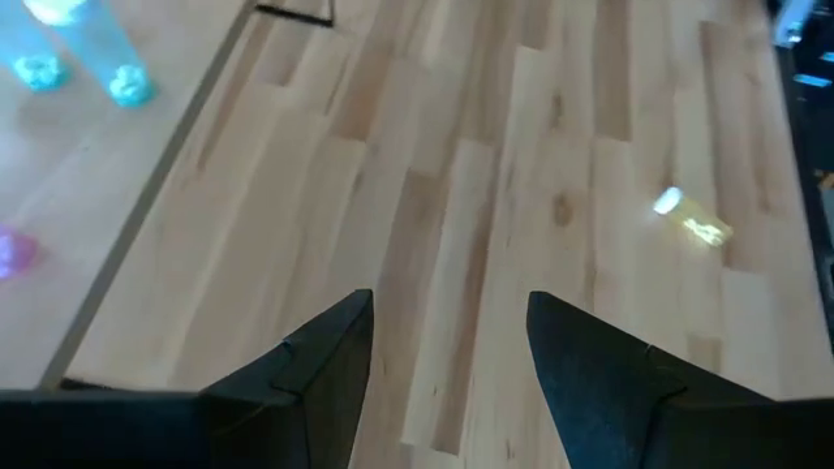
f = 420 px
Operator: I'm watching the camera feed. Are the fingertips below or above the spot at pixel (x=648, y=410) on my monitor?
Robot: In the frame, the fingertips are above the spot at pixel (x=648, y=410).
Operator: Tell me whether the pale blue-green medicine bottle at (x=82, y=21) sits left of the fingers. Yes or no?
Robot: Yes.
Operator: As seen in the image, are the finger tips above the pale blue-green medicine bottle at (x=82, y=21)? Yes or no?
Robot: No.
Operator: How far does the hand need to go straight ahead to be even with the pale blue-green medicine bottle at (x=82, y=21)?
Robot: Still 10.3 centimetres.
